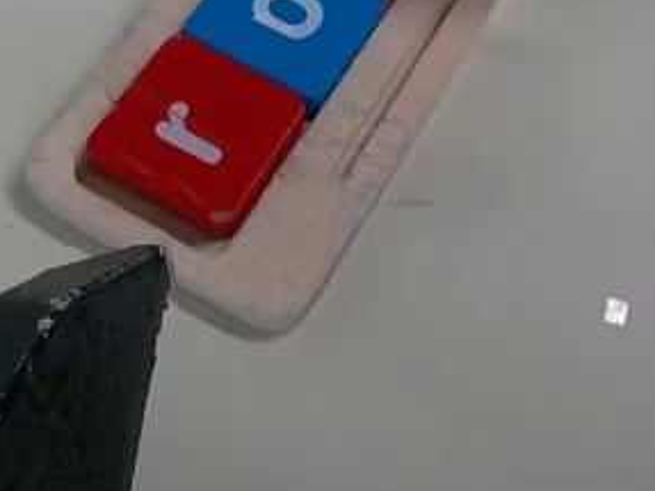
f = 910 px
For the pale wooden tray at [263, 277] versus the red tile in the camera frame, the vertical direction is down.
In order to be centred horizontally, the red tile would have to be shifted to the right.
